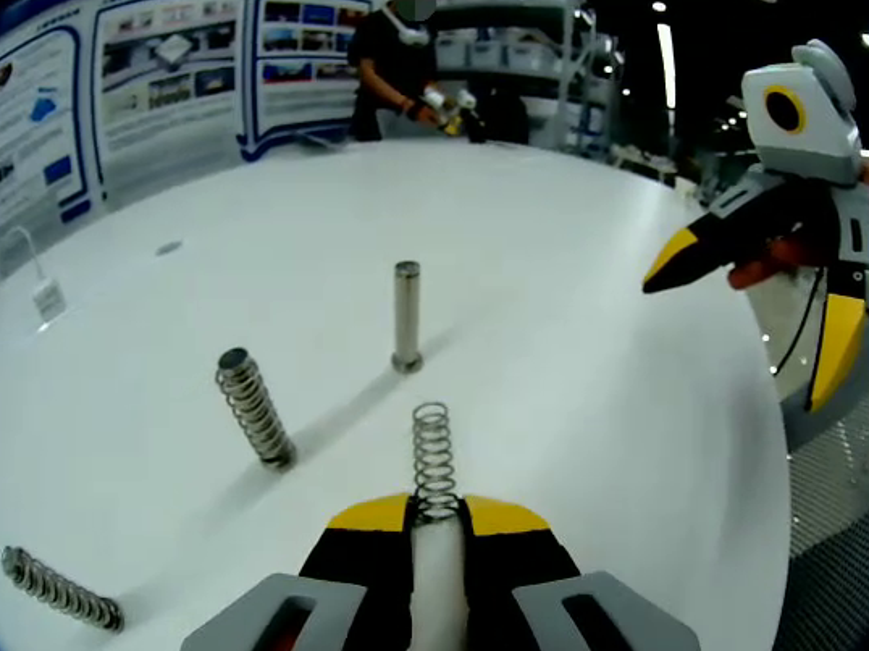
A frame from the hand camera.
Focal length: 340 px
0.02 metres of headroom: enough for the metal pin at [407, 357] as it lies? no
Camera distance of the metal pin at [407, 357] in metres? about 0.177 metres
